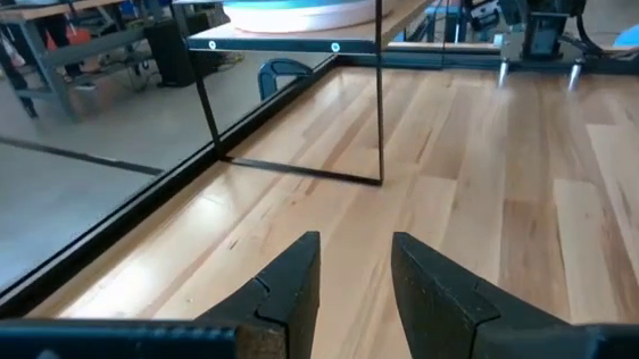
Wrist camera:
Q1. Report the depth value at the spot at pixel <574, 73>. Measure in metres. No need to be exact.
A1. I'd say 0.6 meters.

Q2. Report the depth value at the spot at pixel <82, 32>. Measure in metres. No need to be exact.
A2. I'd say 3.3 meters.

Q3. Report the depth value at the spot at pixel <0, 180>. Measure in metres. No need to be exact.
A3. I'd say 2.4 meters.

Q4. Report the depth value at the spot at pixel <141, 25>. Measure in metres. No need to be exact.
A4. I'd say 3.6 meters.

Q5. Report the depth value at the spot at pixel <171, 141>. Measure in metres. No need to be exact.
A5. I'd say 2.7 meters.

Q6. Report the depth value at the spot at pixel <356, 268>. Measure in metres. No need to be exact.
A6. I'd say 0.3 meters.

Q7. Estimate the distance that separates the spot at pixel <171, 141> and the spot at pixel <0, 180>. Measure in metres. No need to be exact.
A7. Somewhere around 1.1 meters.

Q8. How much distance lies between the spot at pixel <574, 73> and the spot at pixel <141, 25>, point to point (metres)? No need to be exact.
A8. Best guess: 3.9 meters.

